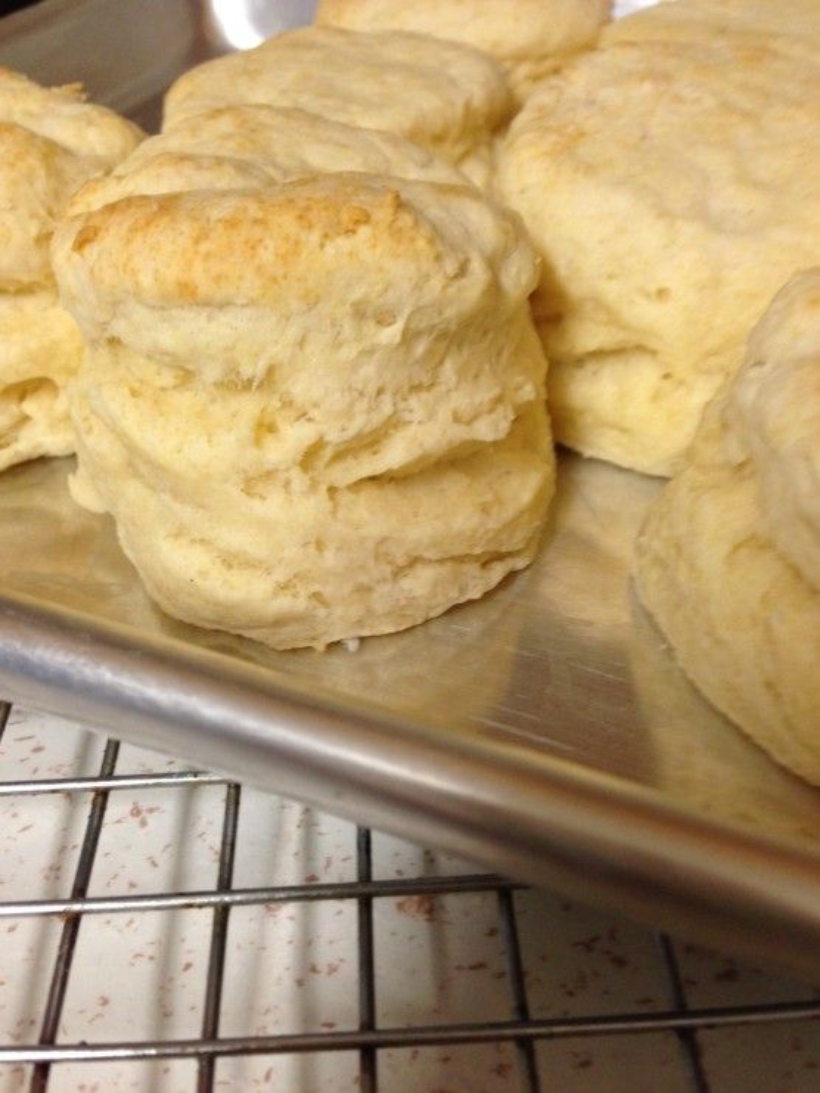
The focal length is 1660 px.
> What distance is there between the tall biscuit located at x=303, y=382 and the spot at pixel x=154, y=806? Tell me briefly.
It comes to 6.5 centimetres.
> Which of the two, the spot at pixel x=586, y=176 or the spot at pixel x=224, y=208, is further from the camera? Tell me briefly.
I think the spot at pixel x=586, y=176.
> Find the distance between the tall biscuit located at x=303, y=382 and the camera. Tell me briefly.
Depth: 20.5 centimetres.
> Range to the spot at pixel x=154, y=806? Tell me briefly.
It's about 22.9 centimetres away.
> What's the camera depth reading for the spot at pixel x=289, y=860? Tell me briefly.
The spot at pixel x=289, y=860 sits about 21.9 centimetres away.
